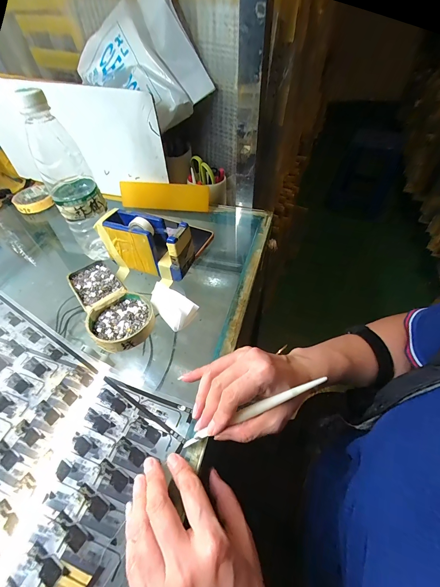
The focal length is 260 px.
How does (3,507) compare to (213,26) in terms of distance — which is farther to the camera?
(213,26)

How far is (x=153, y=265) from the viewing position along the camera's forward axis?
39.3 centimetres

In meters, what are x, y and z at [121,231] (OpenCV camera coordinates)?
(-0.138, -0.087, 0.363)

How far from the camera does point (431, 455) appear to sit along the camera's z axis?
178 mm

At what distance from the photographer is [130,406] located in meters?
0.28

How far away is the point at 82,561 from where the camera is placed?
20.1cm

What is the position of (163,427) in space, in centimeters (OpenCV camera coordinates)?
(-5.8, 13.7, 26.4)

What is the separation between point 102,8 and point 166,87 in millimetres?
204

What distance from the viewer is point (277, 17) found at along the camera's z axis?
0.38 m

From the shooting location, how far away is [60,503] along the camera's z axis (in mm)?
222

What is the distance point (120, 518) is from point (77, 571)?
0.130 ft

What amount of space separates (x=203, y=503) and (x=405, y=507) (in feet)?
0.45

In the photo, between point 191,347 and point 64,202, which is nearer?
point 64,202

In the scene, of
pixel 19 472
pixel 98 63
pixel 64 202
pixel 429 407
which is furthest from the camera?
pixel 98 63

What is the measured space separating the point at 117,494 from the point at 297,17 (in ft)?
2.02

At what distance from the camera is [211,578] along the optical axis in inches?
6.64

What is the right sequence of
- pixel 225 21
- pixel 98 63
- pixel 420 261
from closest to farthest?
pixel 225 21
pixel 98 63
pixel 420 261

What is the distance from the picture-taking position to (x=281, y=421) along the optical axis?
0.24 metres

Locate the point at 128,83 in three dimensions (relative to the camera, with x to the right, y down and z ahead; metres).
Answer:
(-0.164, -0.377, 0.463)

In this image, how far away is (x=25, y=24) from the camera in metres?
0.56

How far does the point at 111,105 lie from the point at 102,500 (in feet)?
1.86

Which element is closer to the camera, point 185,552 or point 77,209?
point 185,552

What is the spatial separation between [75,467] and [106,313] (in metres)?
0.18
